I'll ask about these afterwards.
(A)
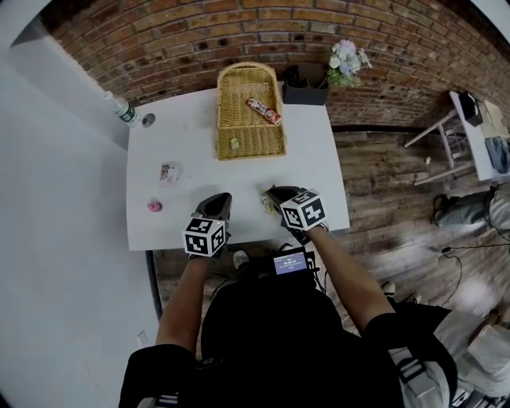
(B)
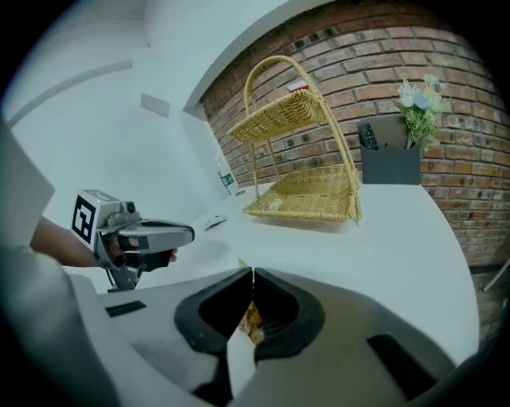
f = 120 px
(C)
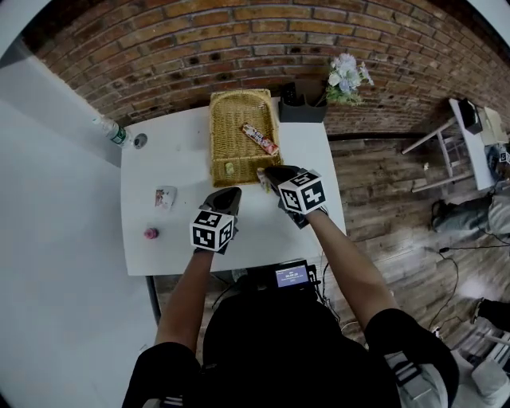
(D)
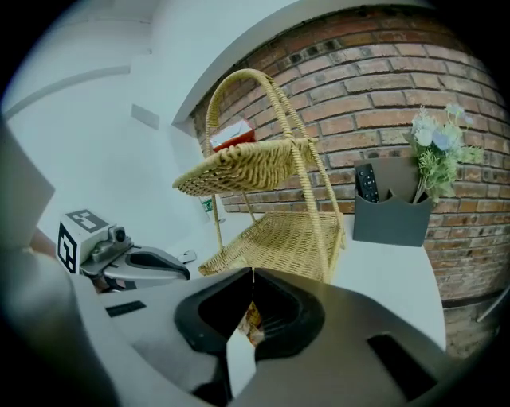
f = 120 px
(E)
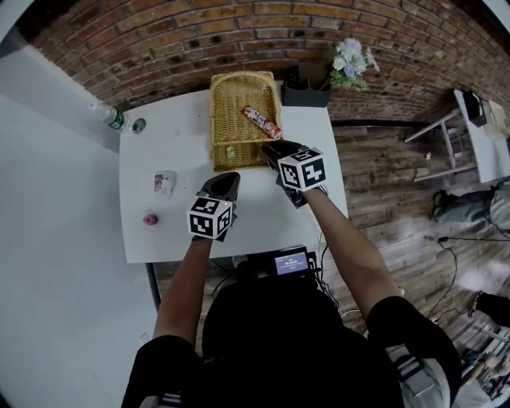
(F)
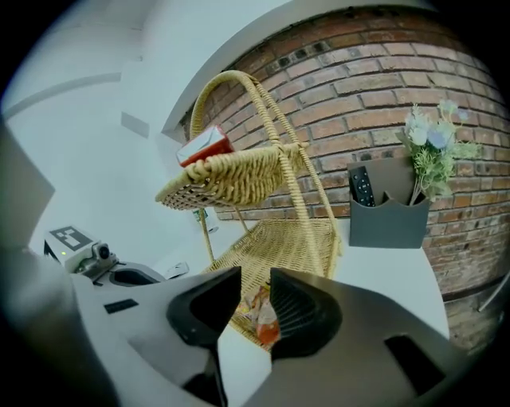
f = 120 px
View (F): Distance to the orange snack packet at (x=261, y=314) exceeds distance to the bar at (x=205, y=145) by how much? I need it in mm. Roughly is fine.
I'd say 91 millimeters.
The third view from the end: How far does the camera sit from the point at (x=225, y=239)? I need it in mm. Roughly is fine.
410 millimeters from the camera.
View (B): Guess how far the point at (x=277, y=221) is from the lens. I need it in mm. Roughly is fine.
Approximately 288 millimeters.
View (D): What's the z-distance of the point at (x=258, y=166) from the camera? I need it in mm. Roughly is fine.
The point at (x=258, y=166) sits about 79 millimeters away.
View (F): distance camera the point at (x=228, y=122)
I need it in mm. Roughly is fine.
Roughly 490 millimeters.
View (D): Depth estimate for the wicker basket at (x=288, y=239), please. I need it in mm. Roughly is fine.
I'd estimate 275 millimeters.
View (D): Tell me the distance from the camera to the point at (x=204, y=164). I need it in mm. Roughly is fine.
Approximately 74 millimeters.
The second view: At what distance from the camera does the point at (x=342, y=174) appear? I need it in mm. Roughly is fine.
Approximately 287 millimeters.
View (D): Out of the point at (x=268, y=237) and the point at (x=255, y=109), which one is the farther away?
That would be the point at (x=255, y=109).
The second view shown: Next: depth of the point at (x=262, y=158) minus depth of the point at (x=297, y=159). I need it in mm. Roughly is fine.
By about 114 millimeters.
